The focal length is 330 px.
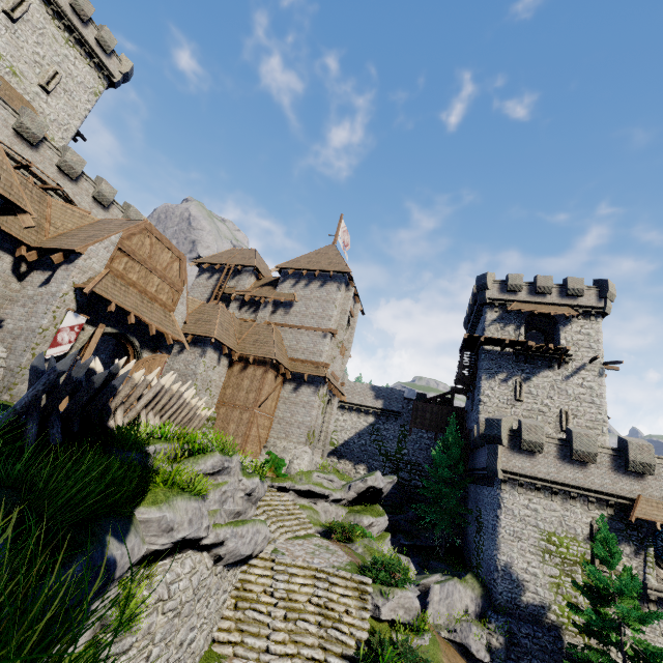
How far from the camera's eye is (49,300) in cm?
1262

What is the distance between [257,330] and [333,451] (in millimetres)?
20032

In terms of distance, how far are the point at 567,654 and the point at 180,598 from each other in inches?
899

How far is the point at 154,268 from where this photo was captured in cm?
1656

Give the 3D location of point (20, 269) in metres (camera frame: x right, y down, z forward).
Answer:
(-12.98, -2.57, 13.82)

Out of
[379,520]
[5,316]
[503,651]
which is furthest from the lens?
[379,520]

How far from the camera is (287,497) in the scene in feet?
66.8

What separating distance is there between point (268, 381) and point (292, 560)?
11744 millimetres

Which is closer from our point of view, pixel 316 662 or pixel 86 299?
pixel 316 662

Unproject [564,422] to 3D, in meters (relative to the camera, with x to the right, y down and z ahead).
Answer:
(19.36, 7.55, 27.59)

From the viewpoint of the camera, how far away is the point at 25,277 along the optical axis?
1389 cm

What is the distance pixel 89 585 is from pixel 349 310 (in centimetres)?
2504

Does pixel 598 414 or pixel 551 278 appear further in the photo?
pixel 551 278

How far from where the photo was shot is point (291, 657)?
10328mm

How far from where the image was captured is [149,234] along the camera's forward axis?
16.1 meters

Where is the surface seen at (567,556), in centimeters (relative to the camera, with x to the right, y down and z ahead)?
(1445, 1382, 2033)

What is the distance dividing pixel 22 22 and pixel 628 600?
5562cm

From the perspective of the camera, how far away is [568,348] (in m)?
27.7

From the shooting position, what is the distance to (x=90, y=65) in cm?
3108

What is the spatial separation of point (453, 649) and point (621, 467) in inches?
591

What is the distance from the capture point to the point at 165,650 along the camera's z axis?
24.4ft

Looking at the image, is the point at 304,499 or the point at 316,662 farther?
the point at 304,499

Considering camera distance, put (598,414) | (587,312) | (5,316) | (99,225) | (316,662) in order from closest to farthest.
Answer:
(316,662)
(5,316)
(99,225)
(598,414)
(587,312)
